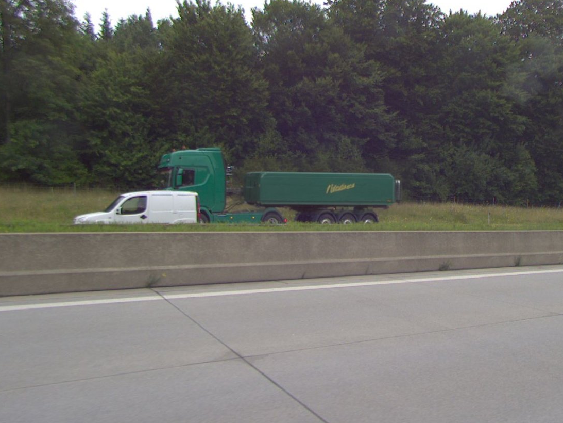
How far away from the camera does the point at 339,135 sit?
163ft

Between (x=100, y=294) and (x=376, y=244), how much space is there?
20.6 ft

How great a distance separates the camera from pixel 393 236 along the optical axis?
12.2 metres

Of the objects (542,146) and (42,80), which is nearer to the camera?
(42,80)

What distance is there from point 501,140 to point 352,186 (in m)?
38.7

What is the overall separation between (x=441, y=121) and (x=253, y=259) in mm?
55479

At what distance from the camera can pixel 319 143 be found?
5032 centimetres

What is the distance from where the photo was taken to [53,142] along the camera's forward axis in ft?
144

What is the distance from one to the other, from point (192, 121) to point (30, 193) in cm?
1604

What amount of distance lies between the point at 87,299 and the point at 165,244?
2.12 meters

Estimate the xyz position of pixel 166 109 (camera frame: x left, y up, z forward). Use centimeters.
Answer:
(1029, 891, 4732)

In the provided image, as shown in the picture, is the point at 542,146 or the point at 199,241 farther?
the point at 542,146

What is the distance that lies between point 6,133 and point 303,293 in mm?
42858

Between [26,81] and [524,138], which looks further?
[524,138]

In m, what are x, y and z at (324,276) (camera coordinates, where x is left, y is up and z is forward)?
(-0.89, -1.28, 10.34)

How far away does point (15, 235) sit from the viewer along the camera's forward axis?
899 centimetres

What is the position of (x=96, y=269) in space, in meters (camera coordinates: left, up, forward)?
(3.26, -0.98, 9.42)

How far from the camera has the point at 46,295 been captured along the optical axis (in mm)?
8176

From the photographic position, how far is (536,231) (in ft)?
47.4

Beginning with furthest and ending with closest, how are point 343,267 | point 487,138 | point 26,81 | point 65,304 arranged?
point 487,138
point 26,81
point 343,267
point 65,304

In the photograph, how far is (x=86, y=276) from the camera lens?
366 inches

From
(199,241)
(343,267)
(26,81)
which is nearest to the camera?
(199,241)

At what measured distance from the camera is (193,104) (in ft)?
150
